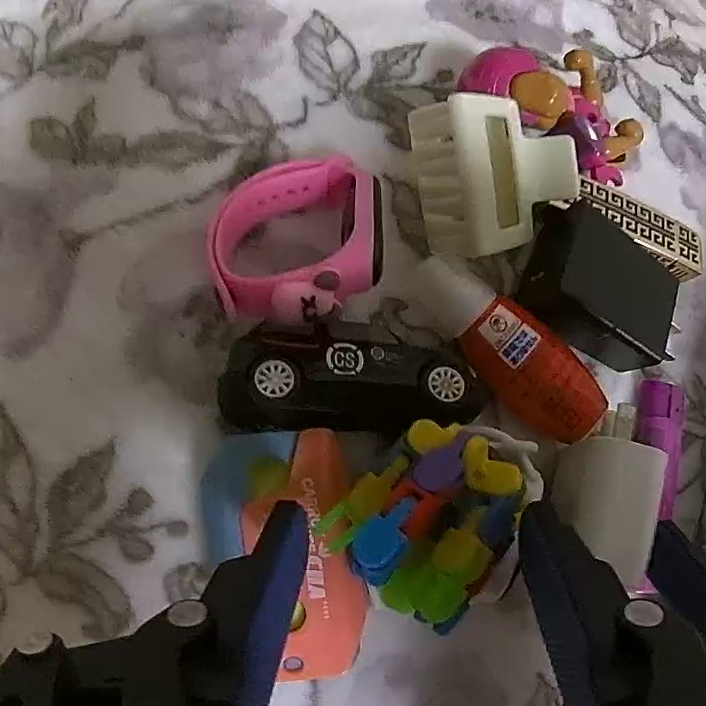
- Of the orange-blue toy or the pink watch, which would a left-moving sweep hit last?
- The pink watch
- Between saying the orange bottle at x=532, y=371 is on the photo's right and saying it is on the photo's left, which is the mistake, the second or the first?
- The second
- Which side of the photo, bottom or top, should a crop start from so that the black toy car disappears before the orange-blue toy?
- Top
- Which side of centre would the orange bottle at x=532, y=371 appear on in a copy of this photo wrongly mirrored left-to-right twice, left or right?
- Right
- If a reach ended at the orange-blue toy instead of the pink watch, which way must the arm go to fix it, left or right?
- Left
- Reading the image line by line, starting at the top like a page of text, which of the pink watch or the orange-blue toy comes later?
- The orange-blue toy
